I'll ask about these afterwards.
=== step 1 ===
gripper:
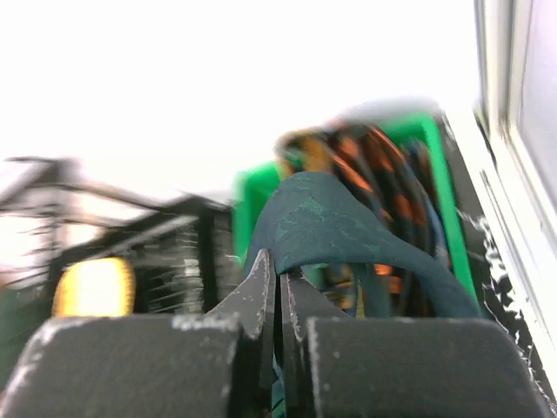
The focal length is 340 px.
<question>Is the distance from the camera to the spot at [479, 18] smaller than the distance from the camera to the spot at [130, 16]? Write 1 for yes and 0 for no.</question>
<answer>0</answer>
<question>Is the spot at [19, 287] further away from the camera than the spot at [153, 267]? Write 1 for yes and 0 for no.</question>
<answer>1</answer>
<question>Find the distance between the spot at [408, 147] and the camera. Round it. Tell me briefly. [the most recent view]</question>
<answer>Roughly 33 cm.</answer>
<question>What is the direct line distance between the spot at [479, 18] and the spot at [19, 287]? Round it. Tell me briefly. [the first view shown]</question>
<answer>My estimate is 93 cm.</answer>
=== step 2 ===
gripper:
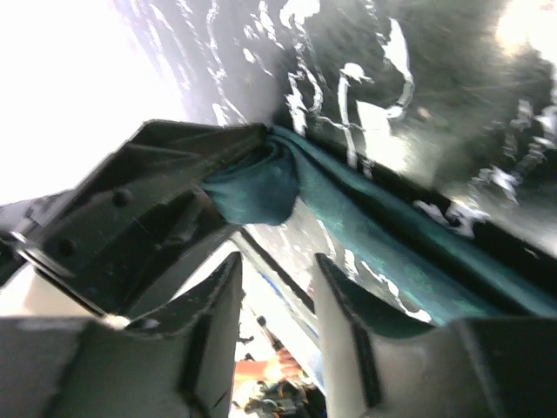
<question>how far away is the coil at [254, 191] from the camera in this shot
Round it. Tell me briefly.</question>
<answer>Somewhere near 18 cm.</answer>
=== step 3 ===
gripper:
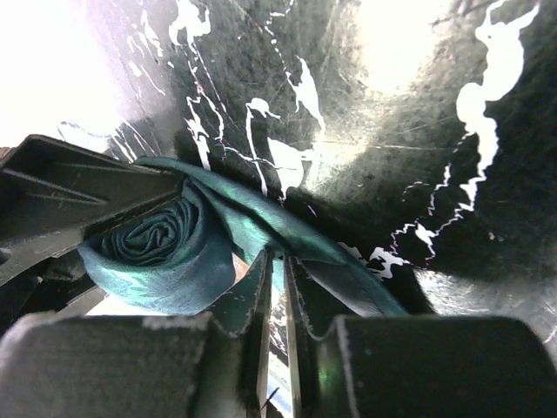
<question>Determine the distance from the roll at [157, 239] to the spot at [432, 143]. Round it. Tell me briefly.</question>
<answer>My estimate is 12 cm.</answer>
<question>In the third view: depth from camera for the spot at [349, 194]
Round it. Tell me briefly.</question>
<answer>I'd say 10 cm.</answer>
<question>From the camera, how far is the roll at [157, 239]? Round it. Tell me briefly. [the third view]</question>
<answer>15 cm, roughly.</answer>
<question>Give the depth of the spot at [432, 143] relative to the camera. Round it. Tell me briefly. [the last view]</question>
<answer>Looks like 7 cm.</answer>
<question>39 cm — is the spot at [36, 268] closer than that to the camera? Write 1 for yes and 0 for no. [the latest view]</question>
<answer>1</answer>
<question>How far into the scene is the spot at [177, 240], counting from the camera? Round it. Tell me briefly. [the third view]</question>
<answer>I'd estimate 15 cm.</answer>
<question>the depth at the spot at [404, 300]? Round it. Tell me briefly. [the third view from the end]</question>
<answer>About 30 cm from the camera.</answer>
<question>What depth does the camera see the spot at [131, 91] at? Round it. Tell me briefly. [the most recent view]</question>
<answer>I'd say 15 cm.</answer>
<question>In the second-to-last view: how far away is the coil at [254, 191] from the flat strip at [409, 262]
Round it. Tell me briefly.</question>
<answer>Close to 8 cm.</answer>
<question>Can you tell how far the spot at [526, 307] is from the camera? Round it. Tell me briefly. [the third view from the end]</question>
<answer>Estimated at 31 cm.</answer>
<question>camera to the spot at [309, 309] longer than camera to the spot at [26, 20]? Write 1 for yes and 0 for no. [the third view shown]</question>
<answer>0</answer>
